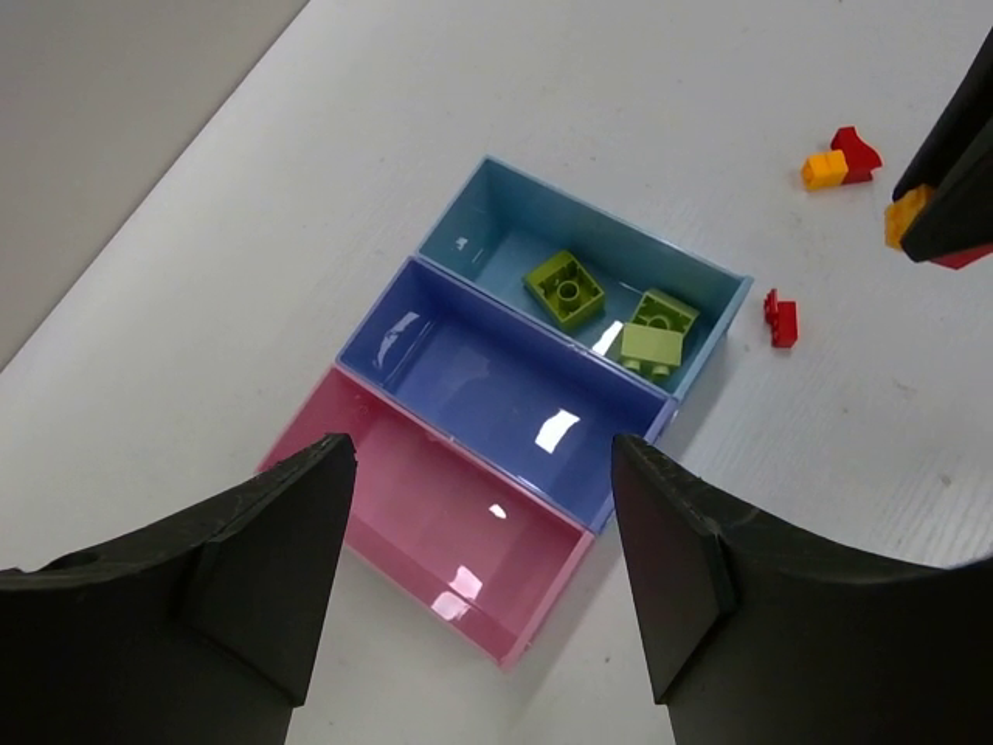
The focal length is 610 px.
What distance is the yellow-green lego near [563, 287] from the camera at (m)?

0.37 m

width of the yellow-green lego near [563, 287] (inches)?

2 in

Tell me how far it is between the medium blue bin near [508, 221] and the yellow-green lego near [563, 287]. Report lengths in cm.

7 cm

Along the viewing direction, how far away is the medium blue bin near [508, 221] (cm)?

40 cm

